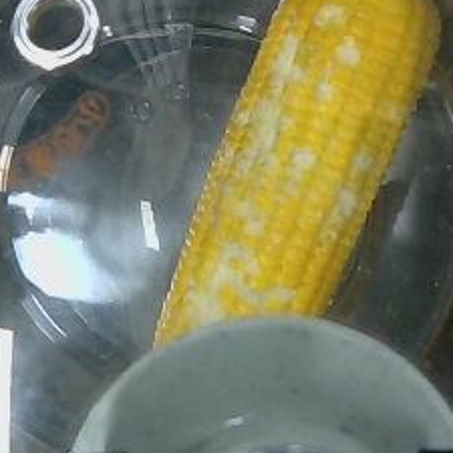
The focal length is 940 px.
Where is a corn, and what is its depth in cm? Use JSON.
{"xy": [341, 73], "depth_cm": 26.3}
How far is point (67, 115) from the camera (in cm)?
27.4
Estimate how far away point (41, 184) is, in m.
0.28
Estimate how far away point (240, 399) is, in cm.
14.8
